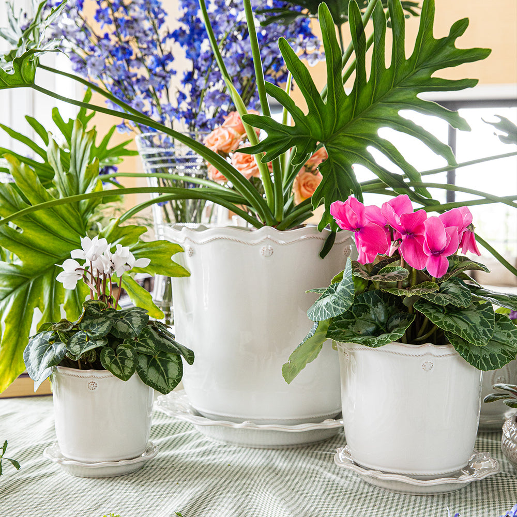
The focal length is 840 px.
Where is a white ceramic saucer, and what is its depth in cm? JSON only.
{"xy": [248, 428], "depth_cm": 103.6}
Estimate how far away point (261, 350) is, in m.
1.03
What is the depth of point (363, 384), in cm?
92.4
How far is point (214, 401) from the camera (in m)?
1.06
